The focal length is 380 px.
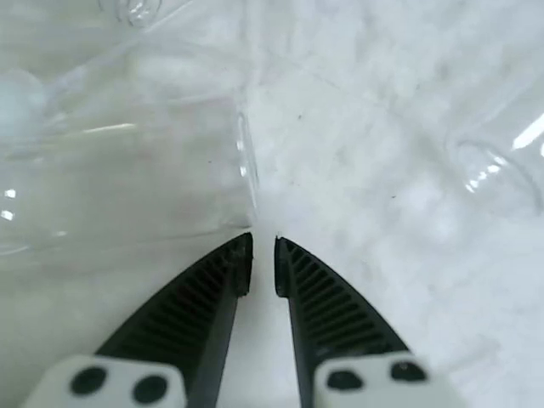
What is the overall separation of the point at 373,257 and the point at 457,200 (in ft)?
0.117

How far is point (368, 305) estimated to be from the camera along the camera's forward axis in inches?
3.91

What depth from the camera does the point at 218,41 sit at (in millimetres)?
141

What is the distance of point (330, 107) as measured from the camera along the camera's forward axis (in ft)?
0.451

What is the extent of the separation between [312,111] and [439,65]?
48 millimetres

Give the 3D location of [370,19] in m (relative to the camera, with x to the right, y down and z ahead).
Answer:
(0.033, -0.068, 0.140)

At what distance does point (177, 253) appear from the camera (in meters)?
0.135

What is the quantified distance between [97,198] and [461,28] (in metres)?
0.144

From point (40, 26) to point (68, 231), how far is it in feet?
0.258

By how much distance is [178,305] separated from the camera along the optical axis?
0.100 meters

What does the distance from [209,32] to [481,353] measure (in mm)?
147

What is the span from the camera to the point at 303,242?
134 mm

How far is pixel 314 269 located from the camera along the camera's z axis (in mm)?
115

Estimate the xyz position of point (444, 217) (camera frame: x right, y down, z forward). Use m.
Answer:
(0.057, 0.004, 0.134)

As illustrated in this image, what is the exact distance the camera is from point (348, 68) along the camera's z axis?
13.9cm

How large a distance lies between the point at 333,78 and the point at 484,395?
12.0 centimetres

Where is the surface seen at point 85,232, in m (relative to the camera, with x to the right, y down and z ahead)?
(-0.068, 0.010, 0.134)

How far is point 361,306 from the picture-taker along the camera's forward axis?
9.9 cm
